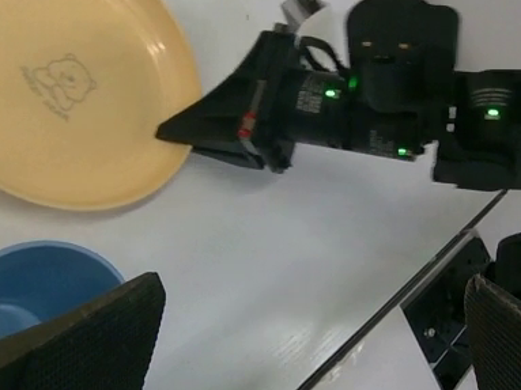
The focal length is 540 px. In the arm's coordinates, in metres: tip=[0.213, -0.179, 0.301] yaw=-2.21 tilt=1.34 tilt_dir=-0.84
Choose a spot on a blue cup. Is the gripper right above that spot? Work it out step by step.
Blue cup: pixel (30, 283)
Where the gripper would land: (47, 368)
Error right in the picture ≈ -0.031 m
Error up in the picture ≈ 0.039 m
Picture right, in the arm's axes = (cos(yaw), sin(yaw)) = (cos(-2.21), sin(-2.21)) = (-0.597, -0.803)
Picture up, in the arm's axes = (-sin(yaw), cos(yaw)) = (0.803, -0.597)
Move = error right × picture right + error up × picture up = -0.031 × (-0.597, -0.803) + 0.039 × (0.803, -0.597) = (0.050, 0.002) m
Target = tip + move = (0.213, -0.179) + (0.050, 0.002) = (0.263, -0.177) m
Length of the move = √(0.050² + 0.002²) = 0.050 m
Lined up (within 0.02 m)? 0.050 ≥ 0.02, so no
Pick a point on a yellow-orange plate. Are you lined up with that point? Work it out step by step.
Yellow-orange plate: pixel (46, 63)
Where the gripper would land: (47, 368)
Error right in the picture ≈ -0.045 m
Error up in the picture ≈ 0.218 m
Picture right, in the arm's axes = (cos(yaw), sin(yaw)) = (cos(-2.21), sin(-2.21)) = (-0.597, -0.803)
Picture up, in the arm's axes = (-sin(yaw), cos(yaw)) = (0.803, -0.597)
Move = error right × picture right + error up × picture up = -0.045 × (-0.597, -0.803) + 0.218 × (0.803, -0.597) = (0.202, -0.094) m
Target = tip + move = (0.213, -0.179) + (0.202, -0.094) = (0.415, -0.273) m
Length of the move = √(0.202² + (-0.094)²) = 0.223 m
Lined up (within 0.02 m)? 0.223 ≥ 0.02, so no
